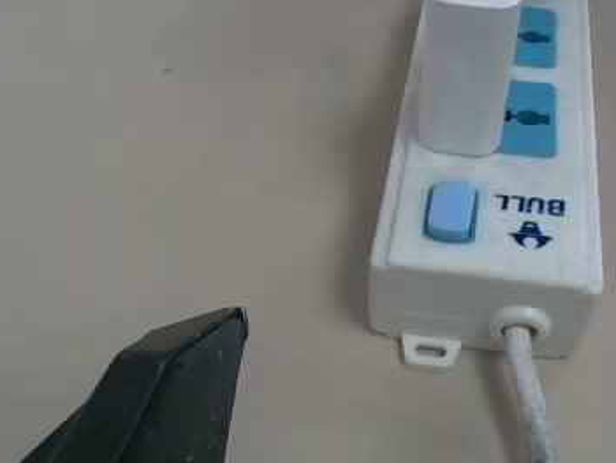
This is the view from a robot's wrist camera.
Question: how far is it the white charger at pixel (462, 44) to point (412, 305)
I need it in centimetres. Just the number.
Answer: 6.4

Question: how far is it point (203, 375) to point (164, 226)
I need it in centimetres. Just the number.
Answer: 13.5

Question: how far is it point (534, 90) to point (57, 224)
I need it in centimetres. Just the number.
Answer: 14.5

